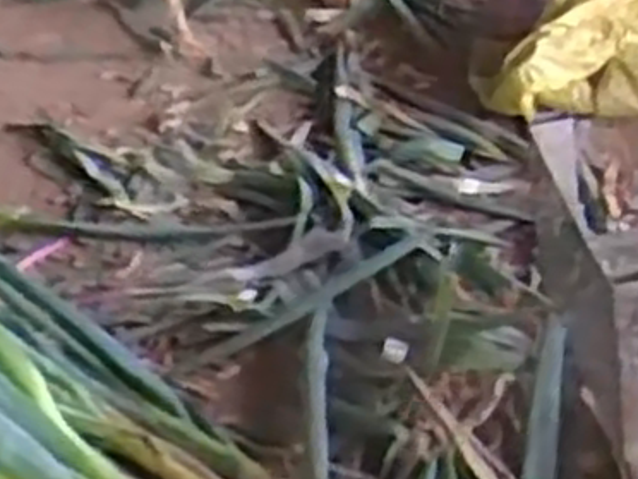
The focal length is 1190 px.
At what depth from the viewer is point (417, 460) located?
4.213 feet

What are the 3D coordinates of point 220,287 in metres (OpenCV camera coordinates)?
(-0.140, 0.068, 1.718)

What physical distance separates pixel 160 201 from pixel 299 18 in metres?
0.73

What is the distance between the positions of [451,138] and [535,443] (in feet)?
2.59

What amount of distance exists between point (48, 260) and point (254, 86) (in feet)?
2.01

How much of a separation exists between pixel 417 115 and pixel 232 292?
52.3cm

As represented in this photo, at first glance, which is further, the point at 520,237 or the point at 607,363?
the point at 520,237

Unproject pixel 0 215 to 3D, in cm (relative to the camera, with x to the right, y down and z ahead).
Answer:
(-52.6, -4.1, 201.3)

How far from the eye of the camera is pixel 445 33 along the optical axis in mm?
2314

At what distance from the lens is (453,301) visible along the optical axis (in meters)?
1.45

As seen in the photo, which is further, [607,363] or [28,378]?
[607,363]

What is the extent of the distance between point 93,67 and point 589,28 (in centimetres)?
120.6

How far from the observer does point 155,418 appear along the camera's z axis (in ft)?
4.50

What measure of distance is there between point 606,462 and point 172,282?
0.75 meters

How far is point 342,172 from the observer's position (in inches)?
73.37

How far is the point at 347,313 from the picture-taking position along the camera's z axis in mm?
1526

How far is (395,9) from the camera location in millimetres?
2448

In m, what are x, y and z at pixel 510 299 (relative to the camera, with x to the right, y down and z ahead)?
(0.231, 0.072, 1.431)

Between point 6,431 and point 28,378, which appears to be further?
point 28,378

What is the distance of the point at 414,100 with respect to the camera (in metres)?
2.08

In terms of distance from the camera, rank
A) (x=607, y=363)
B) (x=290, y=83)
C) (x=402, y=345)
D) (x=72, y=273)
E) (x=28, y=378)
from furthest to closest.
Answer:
(x=290, y=83), (x=72, y=273), (x=402, y=345), (x=607, y=363), (x=28, y=378)

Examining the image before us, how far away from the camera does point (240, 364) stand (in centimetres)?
153.3

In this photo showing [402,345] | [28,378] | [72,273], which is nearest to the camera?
[28,378]
